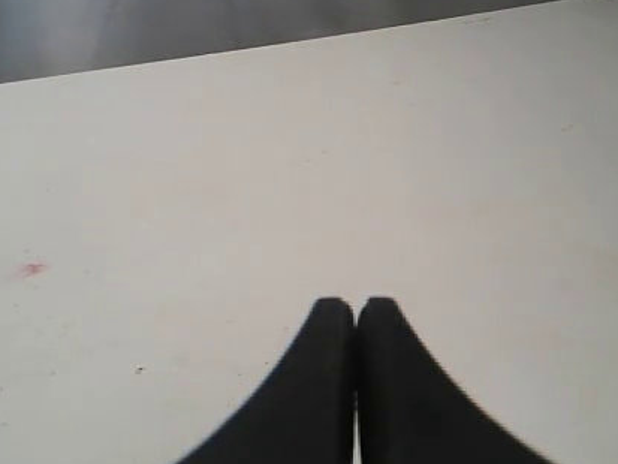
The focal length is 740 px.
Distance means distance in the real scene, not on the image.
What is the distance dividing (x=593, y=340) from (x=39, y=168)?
0.412 metres

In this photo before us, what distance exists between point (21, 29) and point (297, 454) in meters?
0.858

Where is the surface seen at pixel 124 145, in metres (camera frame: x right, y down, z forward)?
(-0.141, -0.066, 0.570)

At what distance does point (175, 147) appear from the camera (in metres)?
0.556

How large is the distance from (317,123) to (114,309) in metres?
0.213

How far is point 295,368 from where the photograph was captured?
0.093 metres

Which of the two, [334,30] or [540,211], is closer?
[540,211]

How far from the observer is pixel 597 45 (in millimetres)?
579

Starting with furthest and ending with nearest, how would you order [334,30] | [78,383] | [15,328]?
1. [334,30]
2. [15,328]
3. [78,383]

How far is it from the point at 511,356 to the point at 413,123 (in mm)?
229

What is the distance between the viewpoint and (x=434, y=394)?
3.38 inches

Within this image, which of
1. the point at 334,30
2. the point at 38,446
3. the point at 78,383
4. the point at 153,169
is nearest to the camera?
the point at 38,446

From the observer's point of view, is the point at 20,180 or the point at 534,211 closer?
the point at 534,211

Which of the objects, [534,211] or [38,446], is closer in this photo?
[38,446]

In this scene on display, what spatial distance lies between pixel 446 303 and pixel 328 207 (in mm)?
115

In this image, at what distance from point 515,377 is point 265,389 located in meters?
0.271

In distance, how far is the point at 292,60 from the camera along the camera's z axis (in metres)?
0.647

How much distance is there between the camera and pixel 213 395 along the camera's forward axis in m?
0.358

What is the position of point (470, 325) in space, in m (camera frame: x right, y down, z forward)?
(0.080, 0.046, 0.365)

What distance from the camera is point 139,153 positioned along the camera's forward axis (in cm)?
55.8

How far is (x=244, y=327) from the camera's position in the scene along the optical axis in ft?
1.284

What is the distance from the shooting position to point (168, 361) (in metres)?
0.381

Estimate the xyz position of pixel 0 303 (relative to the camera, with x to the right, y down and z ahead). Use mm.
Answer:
(-178, 40, 442)
